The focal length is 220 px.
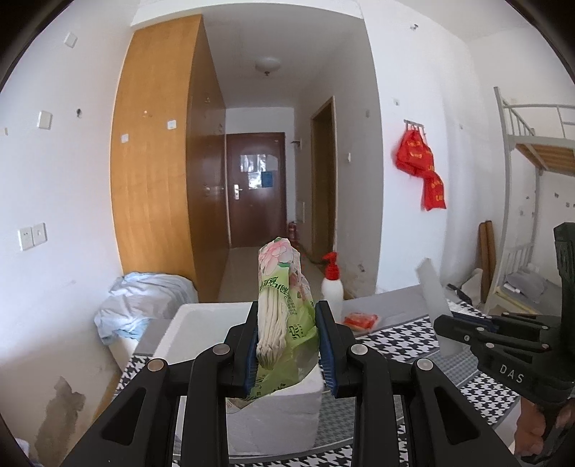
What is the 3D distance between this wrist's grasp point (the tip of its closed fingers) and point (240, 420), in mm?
145

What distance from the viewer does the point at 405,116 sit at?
4.016ft

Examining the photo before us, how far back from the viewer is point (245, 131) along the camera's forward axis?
338.9 centimetres

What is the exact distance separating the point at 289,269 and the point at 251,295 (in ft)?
7.181

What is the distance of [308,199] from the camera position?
3099 millimetres

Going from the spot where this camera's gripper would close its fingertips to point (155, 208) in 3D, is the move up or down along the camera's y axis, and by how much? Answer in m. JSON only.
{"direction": "up", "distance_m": 0.301}

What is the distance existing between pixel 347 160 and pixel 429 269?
1838 millimetres

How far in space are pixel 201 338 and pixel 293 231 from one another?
3.591 meters

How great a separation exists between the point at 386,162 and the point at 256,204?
2774mm

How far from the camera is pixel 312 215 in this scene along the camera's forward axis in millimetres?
2974

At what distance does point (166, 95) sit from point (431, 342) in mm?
1753

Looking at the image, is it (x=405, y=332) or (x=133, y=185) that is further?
(x=133, y=185)

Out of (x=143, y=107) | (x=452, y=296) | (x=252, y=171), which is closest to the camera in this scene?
(x=452, y=296)

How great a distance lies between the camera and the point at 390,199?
137.0cm

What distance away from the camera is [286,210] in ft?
12.816

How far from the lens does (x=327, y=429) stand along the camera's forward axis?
24.4cm

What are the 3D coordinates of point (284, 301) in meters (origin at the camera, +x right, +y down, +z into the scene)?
(-0.002, 0.023, 0.095)

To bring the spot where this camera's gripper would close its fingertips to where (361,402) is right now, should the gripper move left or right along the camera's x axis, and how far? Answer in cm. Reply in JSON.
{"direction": "right", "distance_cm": 2.3}

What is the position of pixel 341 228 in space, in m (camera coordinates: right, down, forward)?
(0.506, -0.210, 2.096)

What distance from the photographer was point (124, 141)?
102.6 cm

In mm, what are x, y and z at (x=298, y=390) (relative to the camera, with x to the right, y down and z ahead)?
(8, 122, 165)

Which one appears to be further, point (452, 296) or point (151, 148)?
point (151, 148)

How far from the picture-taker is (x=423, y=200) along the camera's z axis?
1.420 meters

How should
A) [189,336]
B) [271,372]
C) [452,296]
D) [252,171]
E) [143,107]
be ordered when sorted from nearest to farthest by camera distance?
[271,372], [189,336], [452,296], [143,107], [252,171]

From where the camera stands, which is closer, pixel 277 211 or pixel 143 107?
pixel 143 107

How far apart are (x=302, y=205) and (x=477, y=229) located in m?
2.556

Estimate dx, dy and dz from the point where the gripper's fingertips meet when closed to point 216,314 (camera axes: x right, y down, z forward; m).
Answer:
(-0.106, 0.059, 0.171)
